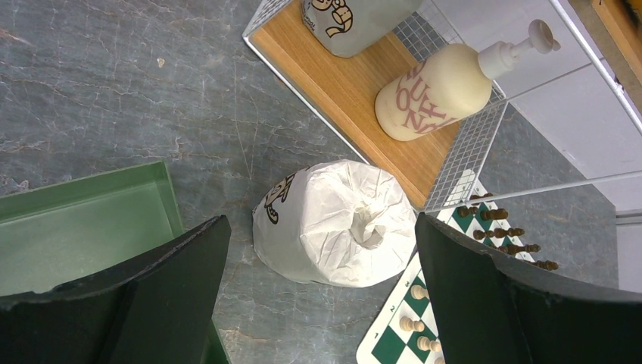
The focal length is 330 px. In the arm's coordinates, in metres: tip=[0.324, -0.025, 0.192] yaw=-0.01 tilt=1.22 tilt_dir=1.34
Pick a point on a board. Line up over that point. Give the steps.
Board: pixel (388, 344)
Going straight down, the gripper lands at: (222, 250)
Gap right in the picture ~ 0.195 m
Gap up in the picture ~ -0.098 m
Picture right, in the arm's axes = (cos(yaw), sin(yaw)) = (cos(-0.01), sin(-0.01)) = (1.000, -0.010)
Picture up, in the arm's axes = (-sin(yaw), cos(yaw)) = (0.010, 1.000)
Move = gap right * picture right + gap up * picture up = 0.195 * (1.000, -0.010) + (-0.098) * (0.010, 1.000) = (0.194, -0.100) m
Goal = tip + move = (0.324, -0.025) + (0.194, -0.100) = (0.518, -0.125) m
Length of the move = sqrt(0.194**2 + (-0.100)**2) = 0.218 m
Lined up before the move (within 0.02 m)? 0.218 >= 0.02, so no
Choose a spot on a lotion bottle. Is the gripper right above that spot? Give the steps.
Lotion bottle: pixel (440, 92)
Going straight down, the gripper lands at: (222, 250)
Gap right in the picture ~ 0.173 m
Gap up in the picture ~ 0.154 m
Picture right, in the arm's axes = (cos(yaw), sin(yaw)) = (cos(-0.01), sin(-0.01)) = (1.000, -0.010)
Picture up, in the arm's axes = (-sin(yaw), cos(yaw)) = (0.010, 1.000)
Move = gap right * picture right + gap up * picture up = 0.173 * (1.000, -0.010) + 0.154 * (0.010, 1.000) = (0.175, 0.152) m
Goal = tip + move = (0.324, -0.025) + (0.175, 0.152) = (0.499, 0.127) m
Length of the move = sqrt(0.175**2 + 0.152**2) = 0.232 m
Lined up (within 0.02 m)? 0.232 >= 0.02, so no
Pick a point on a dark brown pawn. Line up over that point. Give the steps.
Dark brown pawn: pixel (498, 214)
Going straight down, the gripper lands at: (222, 250)
Gap right in the picture ~ 0.390 m
Gap up in the picture ~ 0.064 m
Picture right, in the arm's axes = (cos(yaw), sin(yaw)) = (cos(-0.01), sin(-0.01)) = (1.000, -0.010)
Picture up, in the arm's axes = (-sin(yaw), cos(yaw)) = (0.010, 1.000)
Move = gap right * picture right + gap up * picture up = 0.390 * (1.000, -0.010) + 0.064 * (0.010, 1.000) = (0.391, 0.060) m
Goal = tip + move = (0.324, -0.025) + (0.391, 0.060) = (0.715, 0.035) m
Length of the move = sqrt(0.391**2 + 0.060**2) = 0.396 m
Lined up before the move (within 0.02 m)? 0.396 >= 0.02, so no
